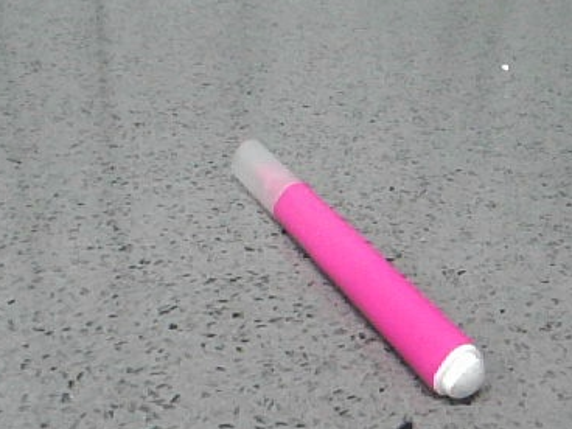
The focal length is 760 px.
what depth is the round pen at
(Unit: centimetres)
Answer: 22.1 cm.
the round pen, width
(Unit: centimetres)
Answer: 1.6 cm.
